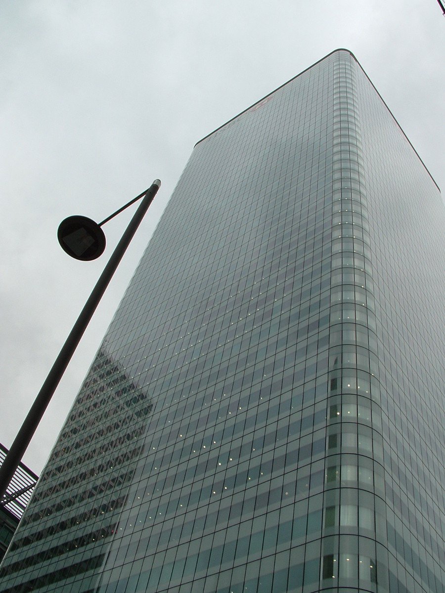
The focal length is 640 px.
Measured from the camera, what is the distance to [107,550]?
2982 inches

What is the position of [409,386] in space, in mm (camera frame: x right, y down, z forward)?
(23266, 11186, 79500)

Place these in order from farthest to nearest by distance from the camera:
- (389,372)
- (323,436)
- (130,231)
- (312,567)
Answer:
(389,372) → (323,436) → (312,567) → (130,231)

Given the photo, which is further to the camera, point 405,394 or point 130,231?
point 405,394

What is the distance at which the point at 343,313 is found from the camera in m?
74.7

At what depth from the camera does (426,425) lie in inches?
3093

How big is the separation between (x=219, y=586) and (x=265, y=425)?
60.2ft

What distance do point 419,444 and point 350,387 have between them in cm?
1397

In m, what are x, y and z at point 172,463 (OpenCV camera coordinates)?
(-6.17, 20.72, 79.19)

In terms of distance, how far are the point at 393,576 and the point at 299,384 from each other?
79.7ft

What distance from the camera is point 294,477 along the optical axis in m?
61.8

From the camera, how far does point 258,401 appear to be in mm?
75562

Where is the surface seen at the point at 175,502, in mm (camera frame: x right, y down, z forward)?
(-5330, 23547, 72750)

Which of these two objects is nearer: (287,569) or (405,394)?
(287,569)

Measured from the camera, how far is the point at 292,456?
2530 inches

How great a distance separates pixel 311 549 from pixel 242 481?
1442 cm

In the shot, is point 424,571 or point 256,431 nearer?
point 424,571

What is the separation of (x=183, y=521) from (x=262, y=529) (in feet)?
41.0

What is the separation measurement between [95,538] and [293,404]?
31.3 m

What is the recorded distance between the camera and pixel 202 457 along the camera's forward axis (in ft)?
247

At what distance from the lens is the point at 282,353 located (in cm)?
7919

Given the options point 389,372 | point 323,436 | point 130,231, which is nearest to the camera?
point 130,231

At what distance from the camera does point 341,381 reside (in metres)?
66.6
